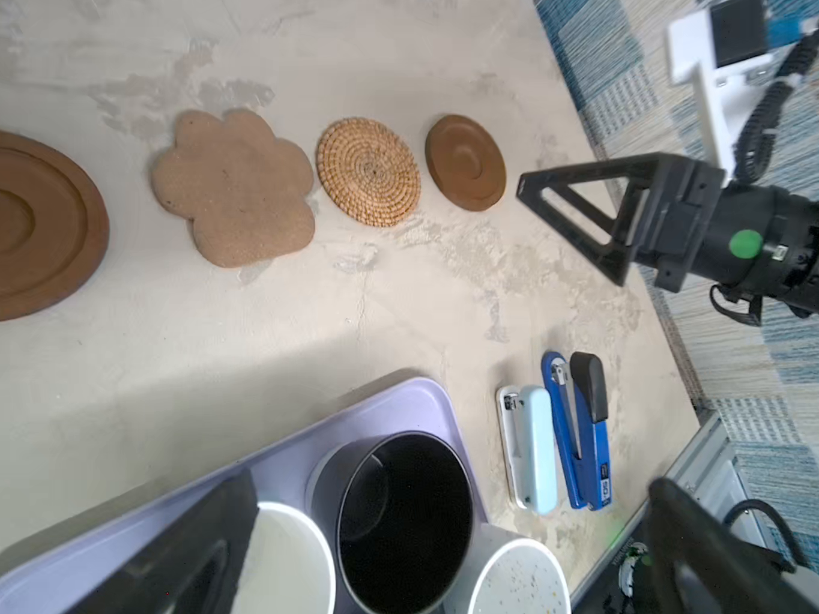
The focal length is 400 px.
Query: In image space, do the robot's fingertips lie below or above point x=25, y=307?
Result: Below.
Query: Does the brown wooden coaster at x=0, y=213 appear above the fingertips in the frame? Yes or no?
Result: Yes.
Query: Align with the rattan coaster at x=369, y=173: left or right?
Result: Left.
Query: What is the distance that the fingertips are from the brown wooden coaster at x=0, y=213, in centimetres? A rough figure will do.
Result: 32 centimetres.
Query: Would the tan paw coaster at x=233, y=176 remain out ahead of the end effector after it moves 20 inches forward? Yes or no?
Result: No.
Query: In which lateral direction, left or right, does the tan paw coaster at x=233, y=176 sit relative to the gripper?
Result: Left.
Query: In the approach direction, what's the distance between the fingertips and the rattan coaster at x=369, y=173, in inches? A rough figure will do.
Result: 13 inches.
